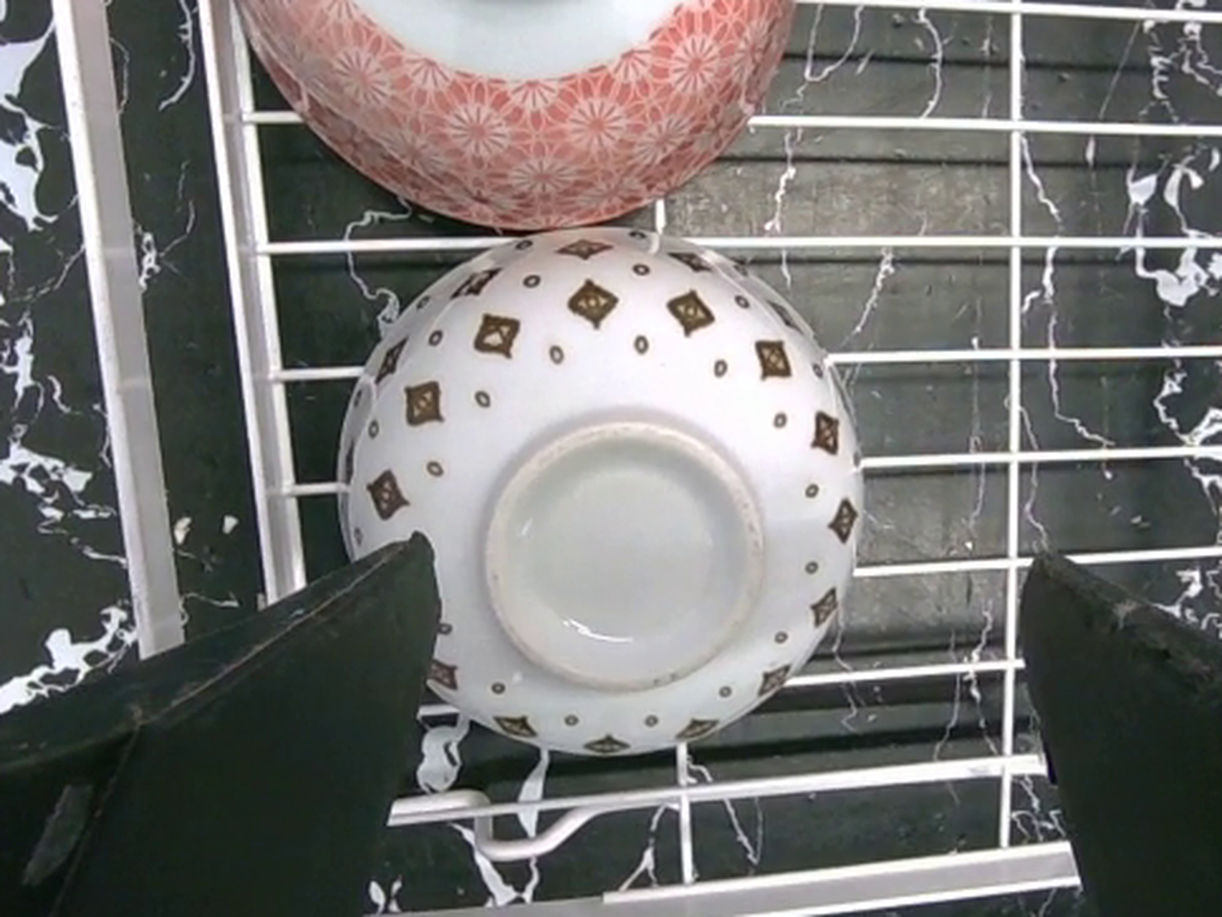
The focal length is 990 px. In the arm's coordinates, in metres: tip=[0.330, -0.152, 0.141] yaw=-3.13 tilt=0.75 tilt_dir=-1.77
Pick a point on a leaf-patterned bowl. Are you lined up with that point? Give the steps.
Leaf-patterned bowl: at (612, 430)
Spot straight below the gripper: (699, 531)
Error right in the image ~ -0.015 m
Error up in the image ~ 0.018 m
Image right, in the arm's axes = (cos(yaw), sin(yaw)) = (cos(-3.13), sin(-3.13)) = (-1.000, -0.012)
Image up, in the arm's axes = (-sin(yaw), cos(yaw)) = (0.012, -1.000)
Move = error right * image right + error up * image up = -0.015 * (-1.000, -0.012) + 0.018 * (0.012, -1.000) = (0.015, -0.018) m
Target = tip + move = (0.330, -0.152) + (0.015, -0.018) = (0.345, -0.170) m
Distance to move = sqrt(0.015**2 + (-0.018)**2) = 0.023 m
Lined up (within 0.02 m)? 0.023 >= 0.02, so no
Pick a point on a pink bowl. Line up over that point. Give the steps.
Pink bowl: at (544, 77)
Spot straight below the gripper: (699, 531)
Error right in the image ~ -0.025 m
Error up in the image ~ 0.078 m
Image right, in the arm's axes = (cos(yaw), sin(yaw)) = (cos(-3.13), sin(-3.13)) = (-1.000, -0.012)
Image up, in the arm's axes = (-sin(yaw), cos(yaw)) = (0.012, -1.000)
Move = error right * image right + error up * image up = -0.025 * (-1.000, -0.012) + 0.078 * (0.012, -1.000) = (0.026, -0.078) m
Target = tip + move = (0.330, -0.152) + (0.026, -0.078) = (0.356, -0.230) m
Distance to move = sqrt(0.026**2 + (-0.078)**2) = 0.082 m
Already lined up (within 0.02 m)? 0.082 >= 0.02, so no
